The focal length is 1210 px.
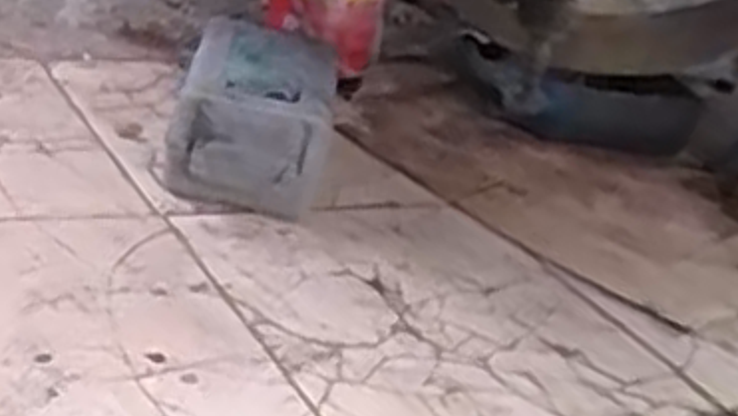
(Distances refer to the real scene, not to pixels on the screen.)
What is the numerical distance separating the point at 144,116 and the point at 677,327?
59.5 cm

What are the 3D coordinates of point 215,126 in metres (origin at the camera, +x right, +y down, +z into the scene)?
(-0.149, -0.080, 1.171)

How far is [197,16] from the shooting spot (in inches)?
62.26

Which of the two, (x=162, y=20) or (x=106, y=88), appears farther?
(x=162, y=20)

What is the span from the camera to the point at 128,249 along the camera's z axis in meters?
1.080

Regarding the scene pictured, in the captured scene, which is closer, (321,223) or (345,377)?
(345,377)

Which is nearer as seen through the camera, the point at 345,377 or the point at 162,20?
the point at 345,377

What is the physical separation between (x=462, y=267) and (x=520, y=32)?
0.353 metres

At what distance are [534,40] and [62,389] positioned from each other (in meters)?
0.426

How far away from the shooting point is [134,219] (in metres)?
1.138

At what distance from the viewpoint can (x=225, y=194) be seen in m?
1.188

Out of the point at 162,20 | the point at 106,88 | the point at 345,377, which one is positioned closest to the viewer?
the point at 345,377

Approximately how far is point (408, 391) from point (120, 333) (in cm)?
24.7

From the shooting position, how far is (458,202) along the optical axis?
1354 millimetres

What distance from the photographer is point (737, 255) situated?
4.399 ft

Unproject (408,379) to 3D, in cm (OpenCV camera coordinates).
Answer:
(3.3, 14.6, 103.7)

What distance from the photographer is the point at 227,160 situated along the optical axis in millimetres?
1183

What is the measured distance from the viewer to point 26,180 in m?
1.140

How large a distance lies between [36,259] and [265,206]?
243 millimetres

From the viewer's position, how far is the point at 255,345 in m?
1.023

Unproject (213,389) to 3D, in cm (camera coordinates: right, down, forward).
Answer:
(-12.3, 14.4, 95.1)

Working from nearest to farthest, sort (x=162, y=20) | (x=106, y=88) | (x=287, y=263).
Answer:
(x=287, y=263) → (x=106, y=88) → (x=162, y=20)

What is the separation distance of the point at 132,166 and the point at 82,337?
31.3 cm
